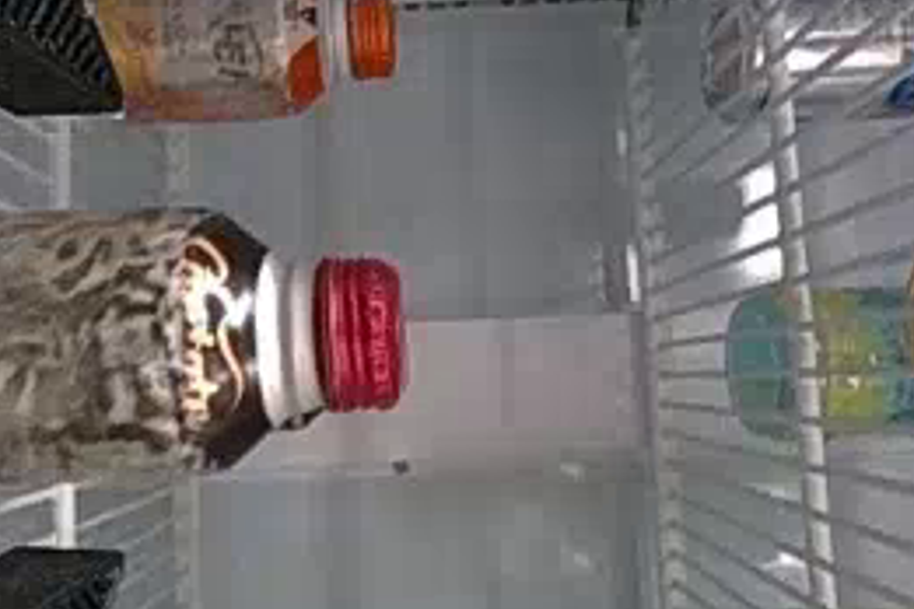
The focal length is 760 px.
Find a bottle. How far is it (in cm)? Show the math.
Location: (33, 344)
Edges: (94, 216), (101, 479)
Size in the image = √((101 − 94)² + (479 − 216)²) = 263 px
Real size ≈ 6.0 cm
Depth = focal length × real size / size in the image = 760 × 6.0 / 263 = 17.3 cm
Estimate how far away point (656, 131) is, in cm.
43.8
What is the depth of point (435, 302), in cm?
47.1
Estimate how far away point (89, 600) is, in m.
0.147
